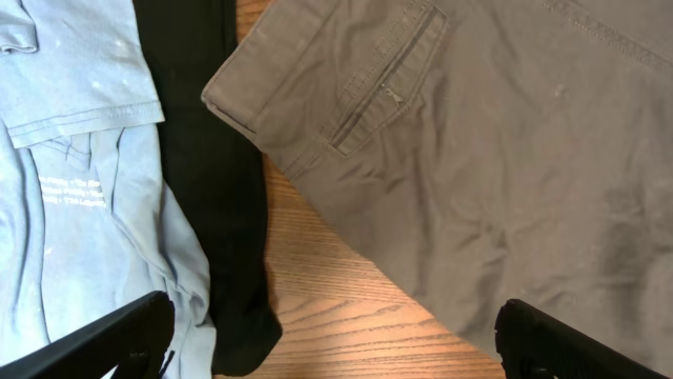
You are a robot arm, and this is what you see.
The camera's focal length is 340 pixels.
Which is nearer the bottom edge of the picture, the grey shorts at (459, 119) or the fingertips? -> The fingertips are nearer the bottom of the picture than the grey shorts at (459, 119).
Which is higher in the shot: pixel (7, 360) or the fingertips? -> The fingertips are higher in the shot.
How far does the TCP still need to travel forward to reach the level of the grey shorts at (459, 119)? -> Looks like 20.8 cm.
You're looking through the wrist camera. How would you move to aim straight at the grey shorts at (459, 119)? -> Move 10.0 cm to the right and 0.1 cm up.
